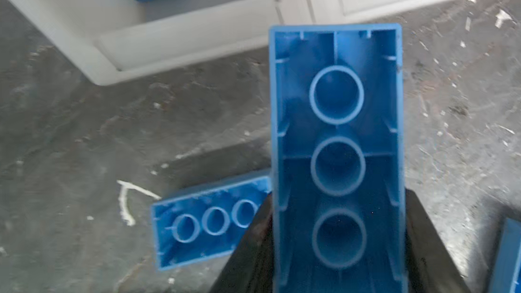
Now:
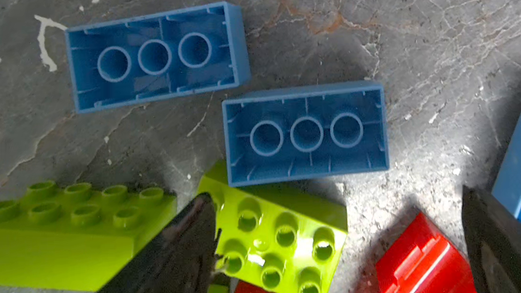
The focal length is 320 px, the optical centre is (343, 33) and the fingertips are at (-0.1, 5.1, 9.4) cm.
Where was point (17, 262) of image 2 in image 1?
out of view
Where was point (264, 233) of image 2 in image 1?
out of view
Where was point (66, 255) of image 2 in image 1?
out of view
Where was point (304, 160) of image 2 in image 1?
[336, 281]
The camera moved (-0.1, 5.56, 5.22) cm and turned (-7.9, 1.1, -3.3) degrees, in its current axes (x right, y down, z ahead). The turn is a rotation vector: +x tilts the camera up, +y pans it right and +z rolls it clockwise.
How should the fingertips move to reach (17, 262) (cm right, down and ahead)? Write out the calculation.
Match in image 1: out of view, so can't triangulate
Depth by eye ~ 11.6 cm
Right of the camera ~ -11.8 cm
Down from the camera ~ 7.8 cm
From the fingertips = (right, down, depth) - fingertips = (-11.8, 7.8, 11.6) - (-0.1, 5.1, 9.4) = (-11.7, 2.7, 2.2) cm
If I closed now, would that point be between the fingertips? no
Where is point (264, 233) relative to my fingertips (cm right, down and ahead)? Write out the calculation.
Match in image 1: out of view, so can't triangulate
Depth by eye ~ 12.9 cm
Right of the camera ~ -3.2 cm
Down from the camera ~ 7.5 cm
From the fingertips = (right, down, depth) - fingertips = (-3.2, 7.5, 12.9) - (-0.1, 5.1, 9.4) = (-3.1, 2.4, 3.5) cm
If I closed now, would that point be between the fingertips? no
